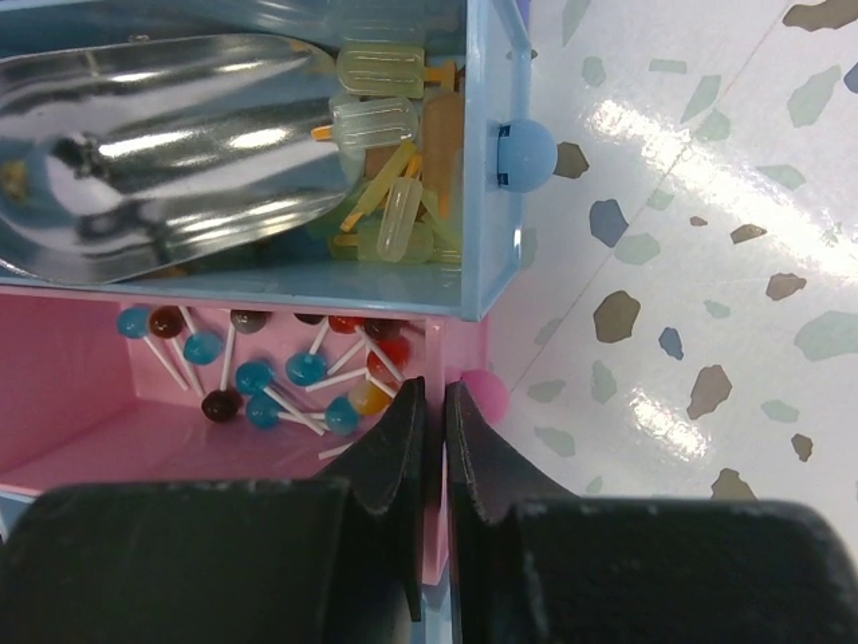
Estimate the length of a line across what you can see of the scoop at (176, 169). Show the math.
Actual span ≈ 6.1 cm
Edges: (163, 40), (186, 259)
Span in pixels = √((186 - 163)² + (259 - 40)²) = 220 px
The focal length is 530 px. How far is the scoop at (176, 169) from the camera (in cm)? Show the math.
Depth = focal length · actual span / span in pixels = 530 · 6.1 / 220 = 14.7 cm
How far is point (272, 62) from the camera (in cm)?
15.4
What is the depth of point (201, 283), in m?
0.148
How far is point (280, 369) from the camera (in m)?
0.215
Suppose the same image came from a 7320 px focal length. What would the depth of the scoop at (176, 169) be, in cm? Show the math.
Depth = focal length · actual span / span in pixels = 7320 · 6.1 / 220 = 203.0 cm
